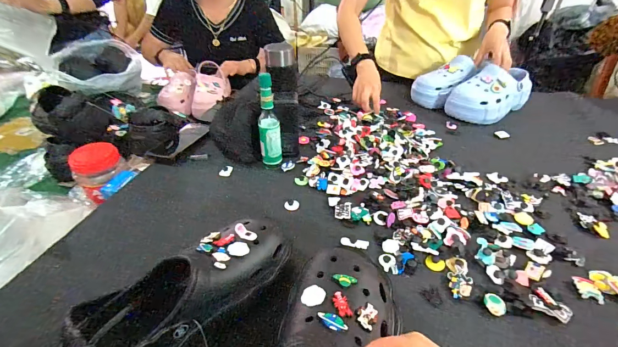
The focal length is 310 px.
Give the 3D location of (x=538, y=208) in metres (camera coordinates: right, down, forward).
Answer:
(0.393, 0.060, 0.536)

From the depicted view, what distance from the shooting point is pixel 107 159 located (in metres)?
0.638

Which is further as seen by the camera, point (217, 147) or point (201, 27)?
point (201, 27)

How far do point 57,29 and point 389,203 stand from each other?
1336 millimetres

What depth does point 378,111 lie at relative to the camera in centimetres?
79.6

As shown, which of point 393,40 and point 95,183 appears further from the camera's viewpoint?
point 393,40

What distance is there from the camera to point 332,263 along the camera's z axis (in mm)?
342

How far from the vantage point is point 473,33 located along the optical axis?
92.8 cm

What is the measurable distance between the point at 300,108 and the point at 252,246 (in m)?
0.515

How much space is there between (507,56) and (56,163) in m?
1.140

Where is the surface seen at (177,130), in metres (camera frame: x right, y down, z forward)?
(-0.322, -0.106, 0.765)

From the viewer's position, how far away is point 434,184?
574mm

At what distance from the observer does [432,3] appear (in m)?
0.847

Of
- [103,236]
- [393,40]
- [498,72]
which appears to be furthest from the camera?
[393,40]

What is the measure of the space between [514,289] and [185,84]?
3.378 ft

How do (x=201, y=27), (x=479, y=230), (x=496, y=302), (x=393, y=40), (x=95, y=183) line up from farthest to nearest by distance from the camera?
(x=201, y=27) > (x=393, y=40) > (x=95, y=183) > (x=479, y=230) > (x=496, y=302)

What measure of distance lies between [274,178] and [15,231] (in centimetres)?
42.3

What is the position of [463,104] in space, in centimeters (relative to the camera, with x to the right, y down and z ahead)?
(37.8, -16.8, 76.3)

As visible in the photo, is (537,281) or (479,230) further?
(479,230)

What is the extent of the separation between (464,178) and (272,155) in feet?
1.197

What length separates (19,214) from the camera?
51.4 cm

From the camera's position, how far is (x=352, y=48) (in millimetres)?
886

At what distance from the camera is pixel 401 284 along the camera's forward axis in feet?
1.392
